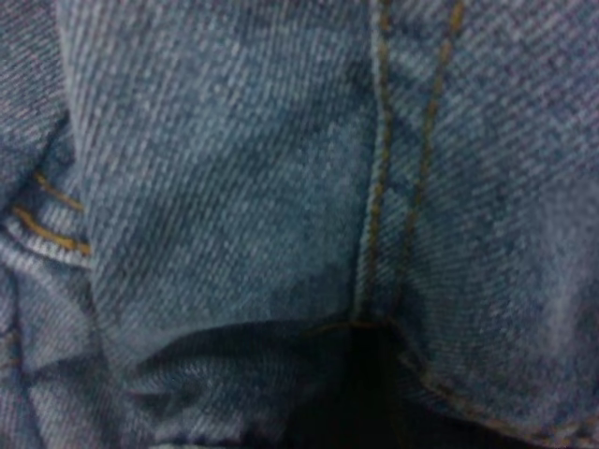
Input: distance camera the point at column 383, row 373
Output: It's roughly 10.1 cm from the lens.
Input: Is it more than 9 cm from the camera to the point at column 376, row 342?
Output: yes
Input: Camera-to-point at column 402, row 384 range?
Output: It's roughly 10.1 cm from the lens.
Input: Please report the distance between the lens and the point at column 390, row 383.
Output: Depth: 9.9 cm.
